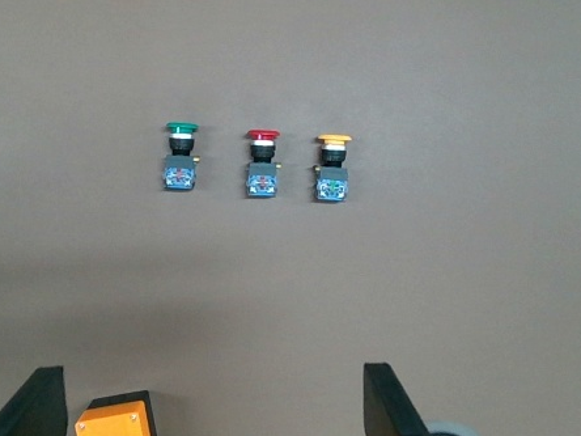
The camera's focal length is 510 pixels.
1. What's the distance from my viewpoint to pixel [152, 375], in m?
0.616m.
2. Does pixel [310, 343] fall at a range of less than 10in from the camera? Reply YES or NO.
NO.
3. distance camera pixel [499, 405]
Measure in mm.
Looks like 655mm.
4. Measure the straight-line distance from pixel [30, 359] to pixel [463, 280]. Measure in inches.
I'd say 21.2in.
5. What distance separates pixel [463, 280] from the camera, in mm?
640mm, roughly.
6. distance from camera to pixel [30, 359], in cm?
Depth: 60.1cm.
